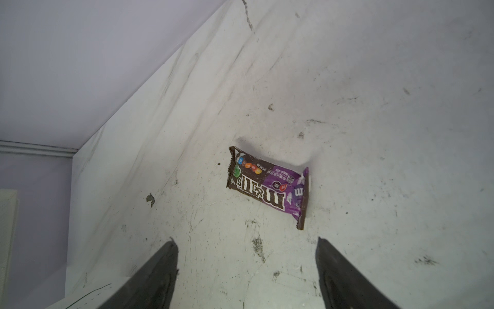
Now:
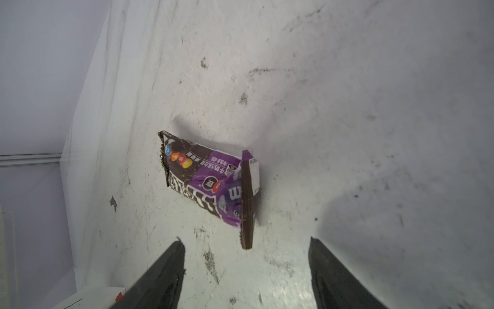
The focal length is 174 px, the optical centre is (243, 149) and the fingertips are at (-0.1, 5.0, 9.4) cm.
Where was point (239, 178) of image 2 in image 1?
[301, 183]
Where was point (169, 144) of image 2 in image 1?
[241, 156]
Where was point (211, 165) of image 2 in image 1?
[276, 174]
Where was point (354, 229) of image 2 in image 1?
[370, 218]
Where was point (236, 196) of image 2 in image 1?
[299, 194]
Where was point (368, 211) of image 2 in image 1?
[378, 208]
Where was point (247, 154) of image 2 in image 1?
[307, 169]
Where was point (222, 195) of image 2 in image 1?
[289, 192]
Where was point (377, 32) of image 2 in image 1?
[387, 117]
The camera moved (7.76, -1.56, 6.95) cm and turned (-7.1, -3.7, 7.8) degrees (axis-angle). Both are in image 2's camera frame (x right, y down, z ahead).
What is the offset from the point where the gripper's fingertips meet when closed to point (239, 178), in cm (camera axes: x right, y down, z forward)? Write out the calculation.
In image 1: (301, 183)
Lens distortion: small
Corrected for the turn = (301, 183) rotated by (7.1, 3.7, -7.8) degrees = (316, 153)
Parallax in x = 316 - 239 = 77 px
Pixels from centre = 316 - 243 = 73 px
Depth = (focal length * move right - pixels from centre * move ahead) / parallax = (174 * 7.76 - 73 * 6.95) / 77 = (1350.24 - 507.35) / 77 = 842.89 / 77 = 10.9 cm
Right of the camera = (x - centre x) * depth / focal length = (239 - 243) * 10.9 / 174 = -0.3 cm
Down from the camera = (y - centre y) * depth / focal length = (178 - 149) * 10.9 / 174 = 1.8 cm
Offset = (right, down, depth) - fingertips = (-0.3, 1.8, 10.9) - (-0.1, 5.0, 9.4) = (-0.2, -3.2, 1.5) cm
Would closing now pinch that exact spot? no
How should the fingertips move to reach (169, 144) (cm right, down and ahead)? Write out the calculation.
In image 1: (241, 156)
Lens distortion: small
Corrected for the turn = (241, 156) rotated by (7.1, 3.7, -7.8) degrees = (252, 134)
Parallax in x = 252 - 169 = 83 px
Pixels from centre = 252 - 243 = 9 px
Depth = (focal length * move right - pixels from centre * move ahead) / parallax = (174 * 7.76 - 9 * 6.95) / 83 = (1350.24 - 62.55) / 83 = 1287.69 / 83 = 15.5 cm
Right of the camera = (x - centre x) * depth / focal length = (169 - 243) * 15.5 / 174 = -6.6 cm
Down from the camera = (y - centre y) * depth / focal length = (144 - 149) * 15.5 / 174 = -0.4 cm
Offset = (right, down, depth) - fingertips = (-6.6, -0.4, 15.5) - (-0.1, 5.0, 9.4) = (-6.5, -5.4, 6.1) cm
Would closing now pinch that exact spot? no
